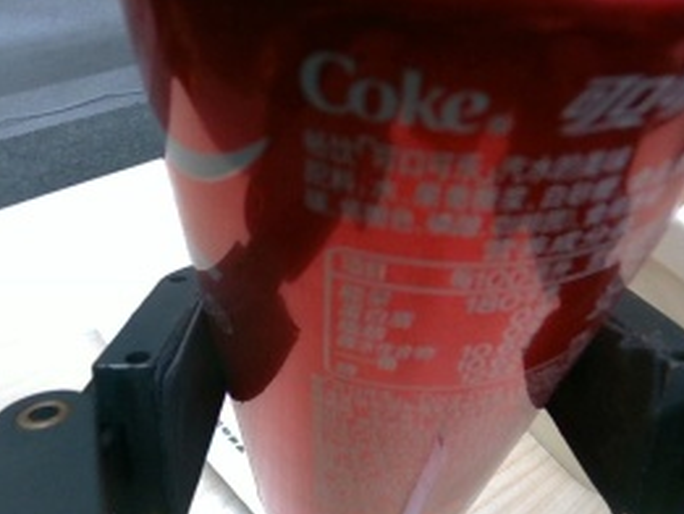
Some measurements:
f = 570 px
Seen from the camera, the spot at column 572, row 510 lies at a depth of 25.4 centimeters.
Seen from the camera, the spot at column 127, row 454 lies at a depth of 7.0 centimeters.
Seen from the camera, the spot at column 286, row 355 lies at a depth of 6.3 centimeters.
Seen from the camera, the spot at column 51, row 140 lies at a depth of 144.4 centimeters.
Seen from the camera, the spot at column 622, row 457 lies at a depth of 7.6 centimeters.
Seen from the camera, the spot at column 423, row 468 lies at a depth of 7.4 centimeters.
